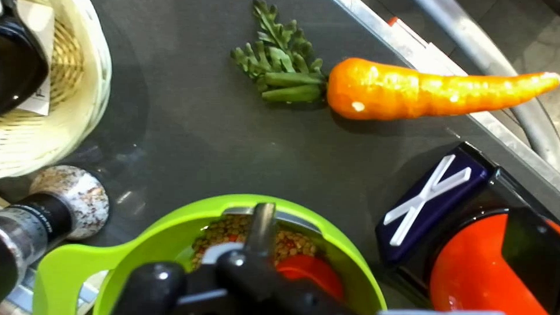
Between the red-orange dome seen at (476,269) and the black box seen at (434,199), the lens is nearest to the red-orange dome.
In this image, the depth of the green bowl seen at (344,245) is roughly 25.2 centimeters.
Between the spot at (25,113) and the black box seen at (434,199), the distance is 30.7 centimeters.
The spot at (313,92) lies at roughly 29.7 centimeters from the camera.
